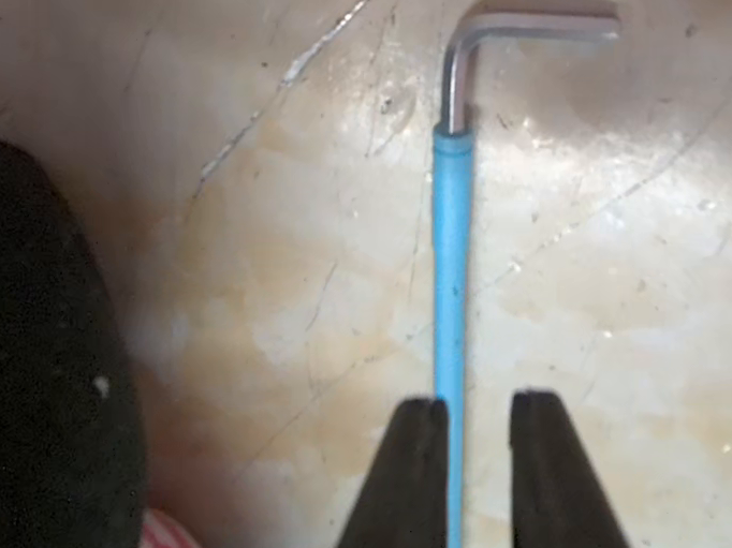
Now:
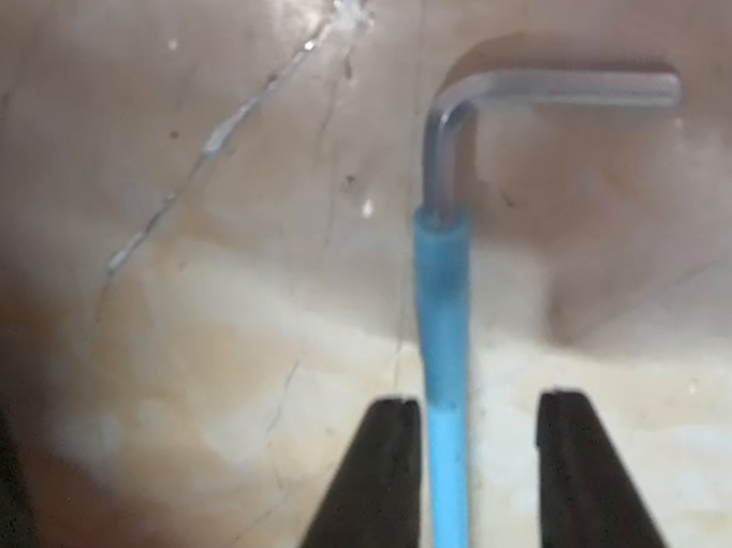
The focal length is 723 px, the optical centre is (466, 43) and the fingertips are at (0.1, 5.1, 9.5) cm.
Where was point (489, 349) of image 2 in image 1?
[485, 252]
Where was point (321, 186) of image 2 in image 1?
[366, 108]
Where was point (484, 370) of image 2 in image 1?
[480, 272]
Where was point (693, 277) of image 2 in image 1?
[637, 189]
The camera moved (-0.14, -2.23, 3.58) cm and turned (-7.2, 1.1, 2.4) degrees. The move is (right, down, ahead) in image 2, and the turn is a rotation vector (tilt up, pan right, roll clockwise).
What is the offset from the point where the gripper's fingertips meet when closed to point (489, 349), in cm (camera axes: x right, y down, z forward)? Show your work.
In image 1: (485, 252)
Lens distortion: small
Without the rotation = (485, 252) rotated by (7.2, -1.1, -2.4) degrees = (477, 156)
Parallax in y = 156 − 349 = -193 px
Pixels from centre = 156 − 43 = 113 px
Depth = (focal length × move down − pixels from centre × move ahead) / parallax = (723 × (-2.23) − 113 × 3.58) / (-193) = (-1612.29 − 404.54) / (-193) = -2016.83 / (-193) = 10.4 cm
Right of the camera ≈ 0.3 cm
Down from the camera ≈ 4.2 cm
Offset = (right, down, depth) − fingertips = (0.3, 4.2, 10.4) − (0.1, 5.1, 9.5) = (0.2, -0.9, 0.9) cm
Is that point where the fingertips would close? maybe
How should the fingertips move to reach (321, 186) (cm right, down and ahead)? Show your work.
In image 1: (366, 108)
Lens distortion: small
Without the rotation = (366, 108) rotated by (7.2, -1.1, -2.4) degrees = (353, 21)
Parallax in y = 21 − 186 = -165 px
Pixels from centre = 21 − 43 = -22 px
Depth = (focal length × move down − pixels from centre × move ahead) / parallax = (723 × (-2.23) − (-22) × 3.58) / (-165) = (-1612.29 − (-78.76)) / (-165) = -1533.53 / (-165) = 9.3 cm
Right of the camera = (x − centre x) × depth / focal length = (321 − 466) × 9.3 / 723 = -1.9 cm
Down from the camera = (y − centre y) × depth / focal length = (186 − 43) × 9.3 / 723 = 1.8 cm
Offset = (right, down, depth) − fingertips = (-1.9, 1.8, 9.3) − (0.1, 5.1, 9.5) = (-2.0, -3.3, -0.2) cm
Is that point where the fingertips would close? no
